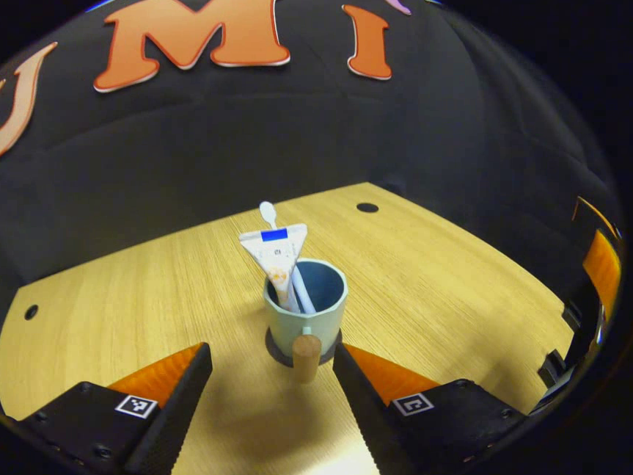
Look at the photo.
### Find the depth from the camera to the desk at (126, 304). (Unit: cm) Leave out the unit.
29.7

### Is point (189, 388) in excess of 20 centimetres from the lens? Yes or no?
no

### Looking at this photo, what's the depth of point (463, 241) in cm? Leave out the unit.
46.5

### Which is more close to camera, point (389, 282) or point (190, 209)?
point (389, 282)

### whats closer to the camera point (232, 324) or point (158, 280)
point (232, 324)

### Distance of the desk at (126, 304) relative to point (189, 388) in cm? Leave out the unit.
34.7

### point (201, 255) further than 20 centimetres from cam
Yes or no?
yes

